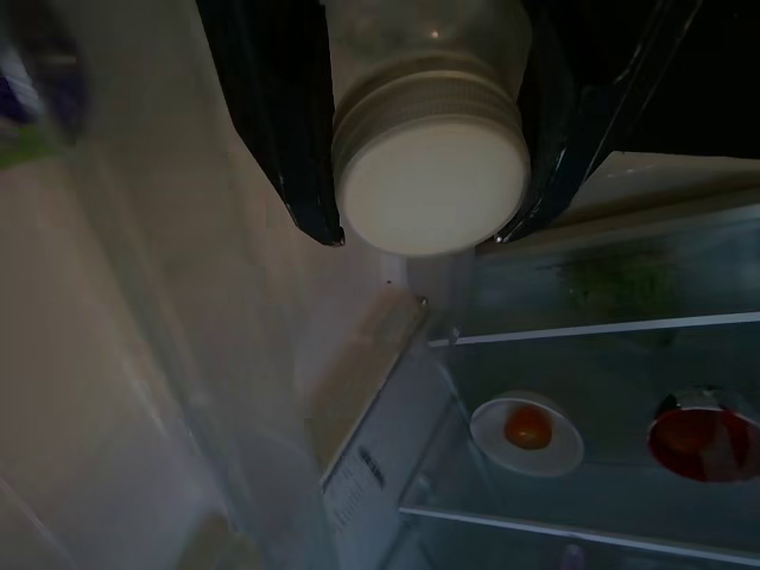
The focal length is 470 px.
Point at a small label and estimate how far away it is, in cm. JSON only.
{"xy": [360, 479], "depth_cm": 46.0}
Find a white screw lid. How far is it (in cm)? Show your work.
Location: (429, 179)
Edge pixels: (337, 172), (527, 154)
Span in the image = √((527 - 337)² + (172 - 154)²) = 191 px
True span ≈ 3.2 cm
Distance = focal length × true span / span in the image = 470 × 3.2 / 191 = 7.9 cm
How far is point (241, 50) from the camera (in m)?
0.06
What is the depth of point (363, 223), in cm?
8.7
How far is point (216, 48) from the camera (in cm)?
6.4
